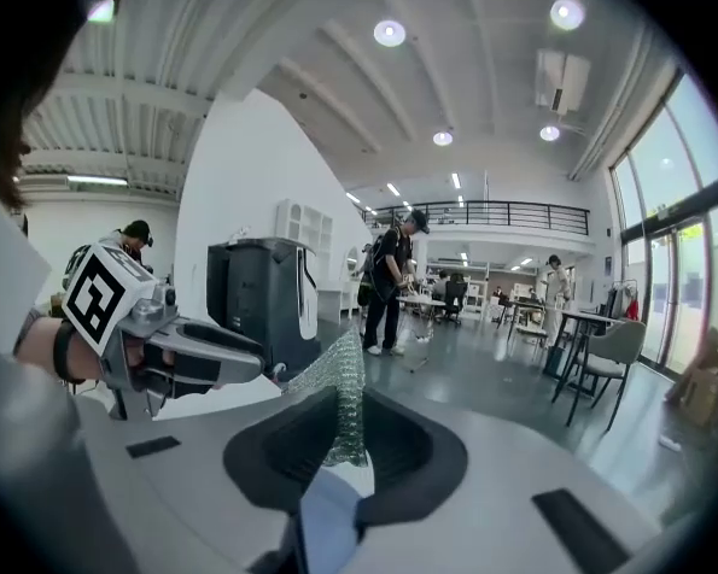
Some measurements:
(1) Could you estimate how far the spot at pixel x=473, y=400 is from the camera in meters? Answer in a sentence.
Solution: Relative to the camera, the spot at pixel x=473, y=400 sits at a depth of 1.12 m.
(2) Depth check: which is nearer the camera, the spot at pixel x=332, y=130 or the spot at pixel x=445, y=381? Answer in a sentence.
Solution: Of the two, the spot at pixel x=332, y=130 and the spot at pixel x=445, y=381, the one nearest the camera is the spot at pixel x=445, y=381.
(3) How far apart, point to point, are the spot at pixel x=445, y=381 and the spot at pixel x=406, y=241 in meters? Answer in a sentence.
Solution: The distance separating the spot at pixel x=445, y=381 and the spot at pixel x=406, y=241 is roughly 1.40 m.
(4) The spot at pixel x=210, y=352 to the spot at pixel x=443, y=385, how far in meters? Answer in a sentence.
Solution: The distance separating the spot at pixel x=210, y=352 and the spot at pixel x=443, y=385 is roughly 1.69 m.
